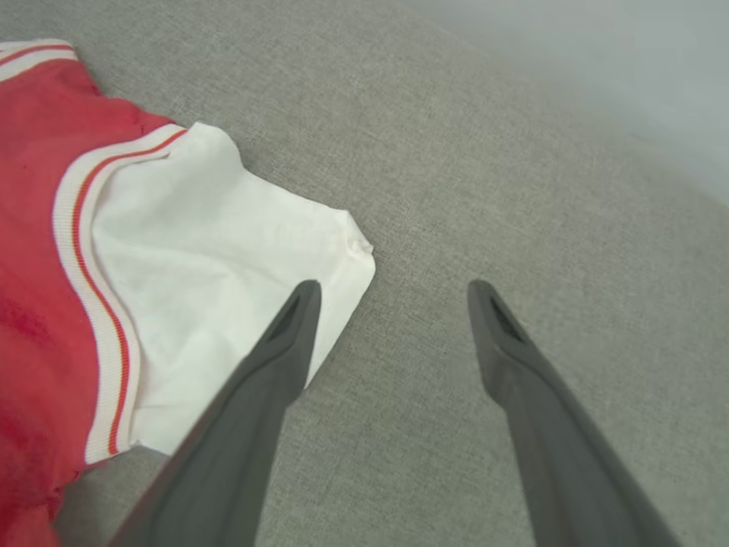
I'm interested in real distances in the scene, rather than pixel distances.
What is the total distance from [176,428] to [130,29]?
19.9cm

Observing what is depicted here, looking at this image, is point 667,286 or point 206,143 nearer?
point 206,143

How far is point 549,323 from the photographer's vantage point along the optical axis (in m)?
0.190

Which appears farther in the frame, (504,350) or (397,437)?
(397,437)

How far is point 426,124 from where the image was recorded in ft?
0.677

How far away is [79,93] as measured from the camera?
0.169 m

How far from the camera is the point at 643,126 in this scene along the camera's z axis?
0.348 meters

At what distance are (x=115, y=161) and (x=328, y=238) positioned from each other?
92mm

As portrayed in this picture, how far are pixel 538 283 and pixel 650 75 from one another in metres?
0.267

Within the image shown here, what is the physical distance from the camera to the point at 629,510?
50mm

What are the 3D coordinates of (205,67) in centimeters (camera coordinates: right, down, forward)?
(-8.2, -10.7, 19.3)

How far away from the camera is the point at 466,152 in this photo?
0.206 m

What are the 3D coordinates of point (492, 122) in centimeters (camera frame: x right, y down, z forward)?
(7.7, -9.1, 21.5)

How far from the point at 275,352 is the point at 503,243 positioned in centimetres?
15.1

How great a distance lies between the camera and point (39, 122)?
0.528ft

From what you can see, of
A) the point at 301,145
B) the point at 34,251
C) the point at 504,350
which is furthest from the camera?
the point at 301,145

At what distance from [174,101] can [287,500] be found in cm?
19.5

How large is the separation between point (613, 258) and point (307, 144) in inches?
7.29

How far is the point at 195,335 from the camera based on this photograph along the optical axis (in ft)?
0.519

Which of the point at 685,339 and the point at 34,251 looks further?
the point at 685,339

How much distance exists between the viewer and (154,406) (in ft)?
0.495

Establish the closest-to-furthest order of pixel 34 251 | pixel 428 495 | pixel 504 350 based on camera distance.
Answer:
pixel 504 350 → pixel 34 251 → pixel 428 495

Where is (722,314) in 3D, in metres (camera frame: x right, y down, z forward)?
(0.226, 0.026, 0.211)
